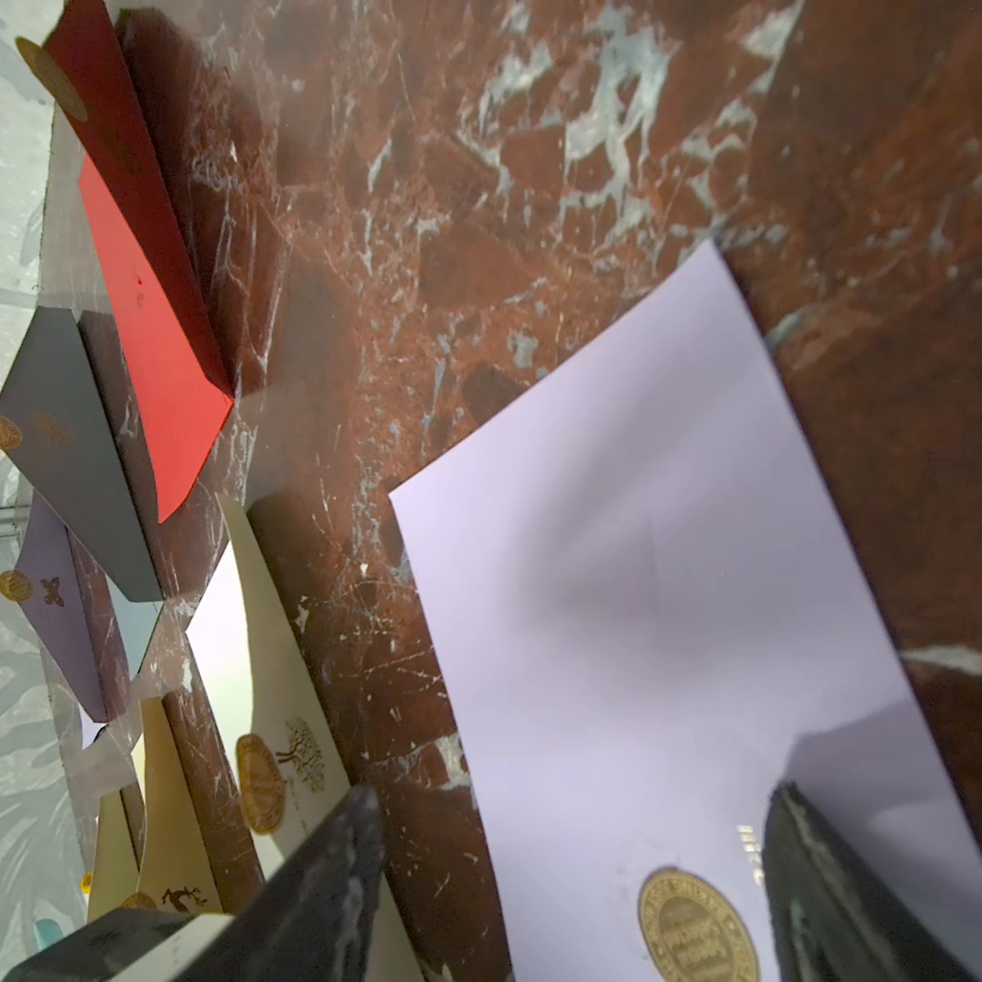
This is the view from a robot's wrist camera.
(1) From the wrist camera's view, if the gripper slides left, is it moving toward or away from the round gold seal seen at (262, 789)?
Solution: Toward.
(2) Which side of the envelope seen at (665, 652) is the midpoint between the envelope and the round gold seal, right or left?
Solution: Left.
